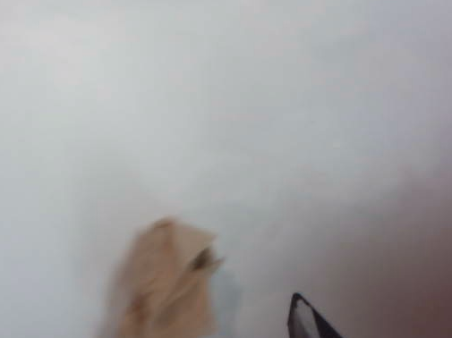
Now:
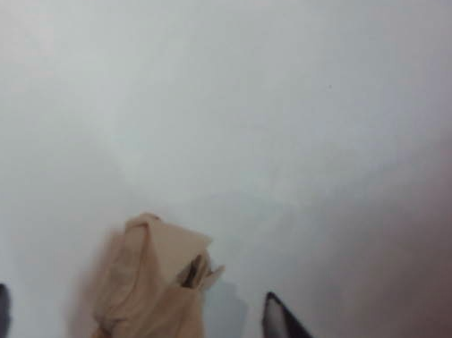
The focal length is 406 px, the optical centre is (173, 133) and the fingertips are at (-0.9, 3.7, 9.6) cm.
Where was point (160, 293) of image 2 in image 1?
[179, 273]
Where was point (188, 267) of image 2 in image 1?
[198, 256]
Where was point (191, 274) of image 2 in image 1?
[200, 261]
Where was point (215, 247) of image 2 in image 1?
[219, 242]
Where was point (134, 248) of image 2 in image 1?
[158, 242]
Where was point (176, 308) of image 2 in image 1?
[190, 285]
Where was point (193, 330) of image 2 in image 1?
[202, 302]
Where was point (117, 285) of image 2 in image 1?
[146, 269]
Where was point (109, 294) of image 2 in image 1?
[140, 275]
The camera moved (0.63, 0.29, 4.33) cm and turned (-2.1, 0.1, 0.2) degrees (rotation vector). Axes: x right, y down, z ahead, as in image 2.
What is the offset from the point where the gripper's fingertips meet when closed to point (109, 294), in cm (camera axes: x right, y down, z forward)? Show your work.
Match in image 1: (140, 275)
Lens distortion: small
Without the rotation = (140, 275) rotated by (2.1, -0.1, -0.2) degrees = (140, 259)
Shift in y = 259 - 294 = -35 px
Pixels from centre = 259 - 133 = 126 px
Depth = (focal length * move down - pixels from centre * move ahead) / shift = (406 * 0.29 - 126 * 4.33) / (-35) = (117.74 - 545.58) / (-35) = -427.84 / (-35) = 12.2 cm
Right of the camera = (x - centre x) * depth / focal length = (109 - 173) * 12.2 / 406 = -1.9 cm
Down from the camera = (y - centre y) * depth / focal length = (294 - 133) * 12.2 / 406 = 4.8 cm
From the fingertips = (right, down, depth) - fingertips = (-1.9, 4.8, 12.2) - (-0.9, 3.7, 9.6) = (-1.0, 1.1, 2.6) cm
Between the fingers? no
